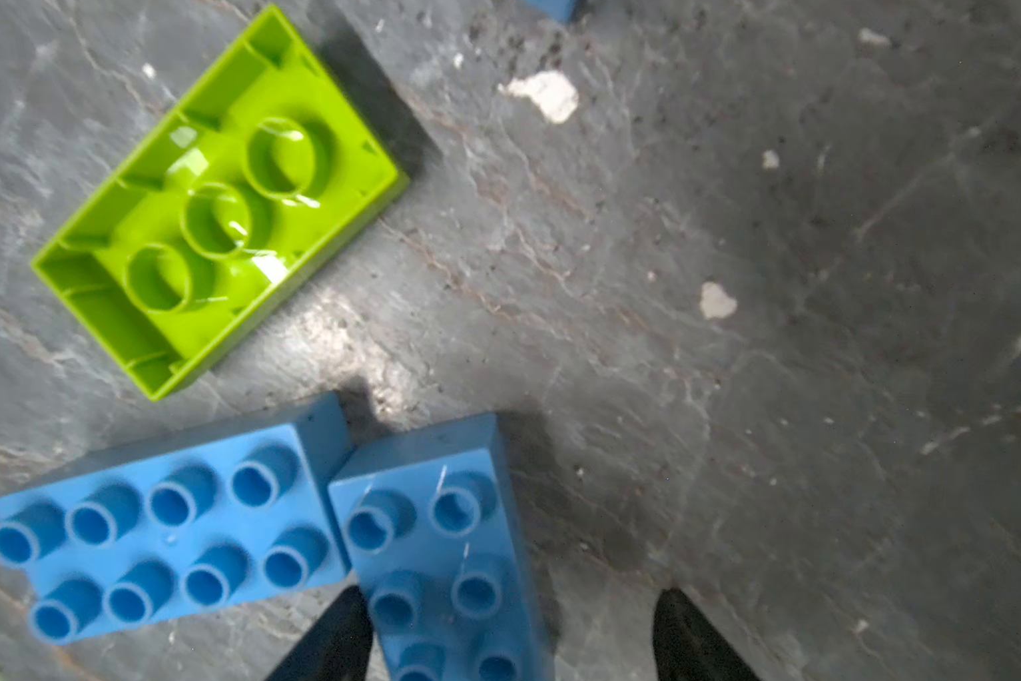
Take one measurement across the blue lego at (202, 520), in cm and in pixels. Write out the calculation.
Real size ≈ 5.9 cm
Endpoints: (17, 567), (323, 490)
Size in pixels = √((323 − 17)² + (567 − 490)²) = 316 px
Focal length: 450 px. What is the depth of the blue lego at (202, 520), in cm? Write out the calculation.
Depth = focal length × real size / size in pixels = 450 × 5.9 / 316 = 8.4 cm
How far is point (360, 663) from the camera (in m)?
0.086
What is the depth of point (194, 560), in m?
0.087
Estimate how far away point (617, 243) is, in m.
0.092
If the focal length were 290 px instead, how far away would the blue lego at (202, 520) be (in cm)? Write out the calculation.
Depth = focal length × real size / size in pixels = 290 × 5.9 / 316 = 5.4 cm
